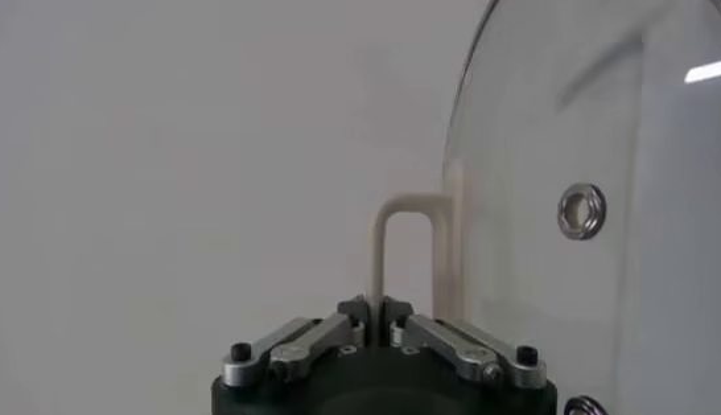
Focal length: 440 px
From this vantage point, how far off is point 184,79 in millimetres? A rough figure will do. Don't use digits. -> five hundred seventy-seven millimetres
Where along the depth axis is point 271,20, counting from the camera in millimetres? A rough figure will do. Don't use digits. -> five hundred sixty-eight millimetres
Estimate how far from the lens point 85,342 is. (in millimetres) A rough figure will do. Don't use digits. -> six hundred five millimetres
What's the depth of point 161,20 in this frame in millimetres? A rough figure will do. Don't use digits. -> five hundred seventy-four millimetres
How far away from the viewer does point 135,353 sit in millimetres? A rough figure will do. Don't use digits. -> six hundred millimetres
Estimate the distance from the camera to point 184,116. (in millimetres) A rough figure will do. Don't use digits. -> five hundred seventy-nine millimetres
